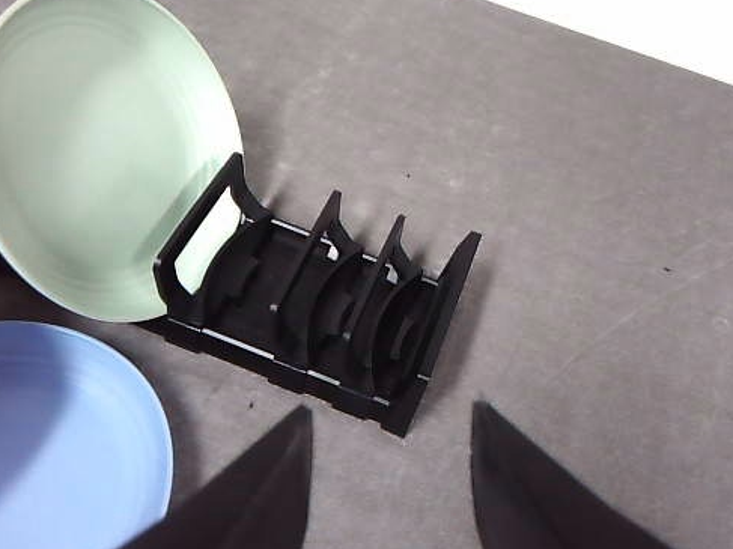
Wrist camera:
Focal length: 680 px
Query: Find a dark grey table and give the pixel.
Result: column 620, row 205
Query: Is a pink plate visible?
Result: no
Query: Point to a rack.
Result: column 327, row 304
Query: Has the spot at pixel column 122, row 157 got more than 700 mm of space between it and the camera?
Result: no
